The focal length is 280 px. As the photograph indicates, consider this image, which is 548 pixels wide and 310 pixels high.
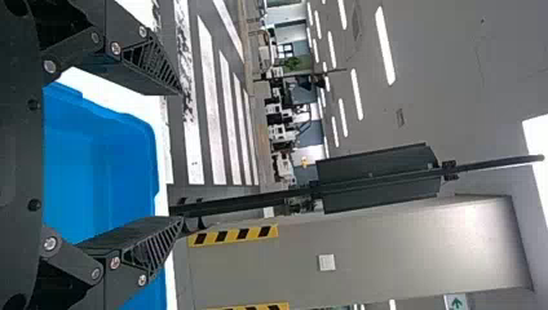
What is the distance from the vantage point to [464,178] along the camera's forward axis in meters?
2.83

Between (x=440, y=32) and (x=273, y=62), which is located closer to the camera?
(x=440, y=32)

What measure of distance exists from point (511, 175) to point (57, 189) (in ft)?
9.24

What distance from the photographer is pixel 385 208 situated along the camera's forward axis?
2497 mm

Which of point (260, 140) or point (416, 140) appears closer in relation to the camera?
point (416, 140)

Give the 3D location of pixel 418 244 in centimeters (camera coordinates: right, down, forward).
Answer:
(112.9, 73.8, 225.5)

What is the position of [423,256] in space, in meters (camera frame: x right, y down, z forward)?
(1.164, 0.827, 2.241)

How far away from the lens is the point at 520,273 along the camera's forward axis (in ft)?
7.08

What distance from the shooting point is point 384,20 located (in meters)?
4.36

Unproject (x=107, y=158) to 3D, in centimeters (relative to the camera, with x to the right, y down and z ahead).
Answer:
(-28.2, 0.7, 46.2)

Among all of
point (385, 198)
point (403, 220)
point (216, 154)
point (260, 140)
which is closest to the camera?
point (385, 198)

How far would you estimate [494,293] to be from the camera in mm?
2554

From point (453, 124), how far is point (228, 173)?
288.5cm

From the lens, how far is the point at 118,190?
1.505 feet

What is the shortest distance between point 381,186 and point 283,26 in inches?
272.92

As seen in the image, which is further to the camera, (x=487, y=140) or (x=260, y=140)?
(x=260, y=140)

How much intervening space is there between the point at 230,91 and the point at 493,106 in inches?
150.32

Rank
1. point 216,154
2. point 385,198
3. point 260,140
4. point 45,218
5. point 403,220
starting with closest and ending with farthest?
1. point 45,218
2. point 385,198
3. point 403,220
4. point 216,154
5. point 260,140

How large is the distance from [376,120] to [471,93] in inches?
115.74

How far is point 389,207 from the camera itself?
8.230 ft

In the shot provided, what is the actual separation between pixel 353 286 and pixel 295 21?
7043 mm

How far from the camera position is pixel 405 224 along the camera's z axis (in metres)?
2.29

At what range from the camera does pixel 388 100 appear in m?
4.76
